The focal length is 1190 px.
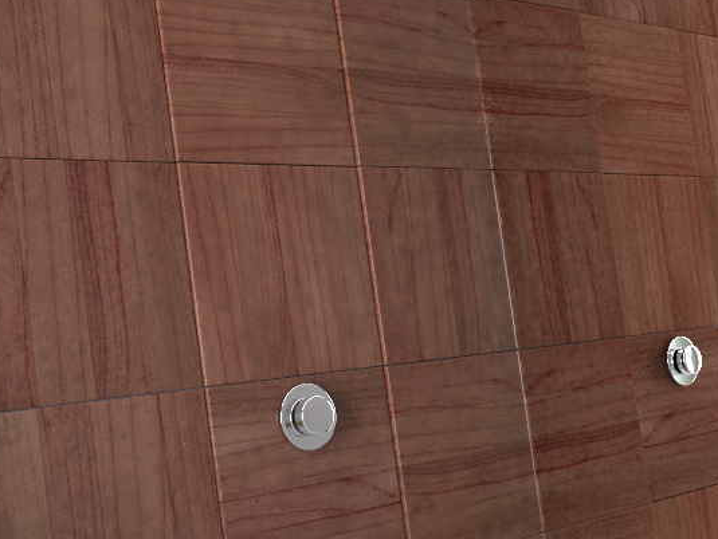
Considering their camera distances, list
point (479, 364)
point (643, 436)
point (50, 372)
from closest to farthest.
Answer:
point (50, 372) < point (643, 436) < point (479, 364)

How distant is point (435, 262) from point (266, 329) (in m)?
0.35

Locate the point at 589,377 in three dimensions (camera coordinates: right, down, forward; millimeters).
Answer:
(376, 176, 1913)

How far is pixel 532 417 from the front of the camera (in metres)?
2.02

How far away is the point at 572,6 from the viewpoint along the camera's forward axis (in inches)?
75.4

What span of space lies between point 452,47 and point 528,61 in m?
0.14

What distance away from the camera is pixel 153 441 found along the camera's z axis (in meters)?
1.61

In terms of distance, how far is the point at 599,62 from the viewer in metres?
1.88

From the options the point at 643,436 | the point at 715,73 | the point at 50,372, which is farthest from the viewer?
the point at 643,436

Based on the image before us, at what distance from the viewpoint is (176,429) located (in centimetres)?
164

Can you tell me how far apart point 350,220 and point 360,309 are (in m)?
0.14

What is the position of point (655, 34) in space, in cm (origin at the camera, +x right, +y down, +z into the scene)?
(45, -36, 179)

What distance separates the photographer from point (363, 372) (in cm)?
184

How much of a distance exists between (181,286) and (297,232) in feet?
0.70

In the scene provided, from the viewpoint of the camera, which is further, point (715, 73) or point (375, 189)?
point (375, 189)

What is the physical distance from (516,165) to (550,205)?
0.11 meters

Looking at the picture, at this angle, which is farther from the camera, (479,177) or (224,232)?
(479,177)

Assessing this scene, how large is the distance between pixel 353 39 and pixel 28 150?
0.58 metres

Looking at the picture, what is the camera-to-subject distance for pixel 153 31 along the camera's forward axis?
172cm

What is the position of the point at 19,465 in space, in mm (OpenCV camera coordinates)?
(-414, 242, 1499)

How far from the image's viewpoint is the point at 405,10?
6.59 ft

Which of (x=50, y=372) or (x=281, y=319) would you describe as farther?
(x=281, y=319)

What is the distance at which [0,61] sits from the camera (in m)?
1.58
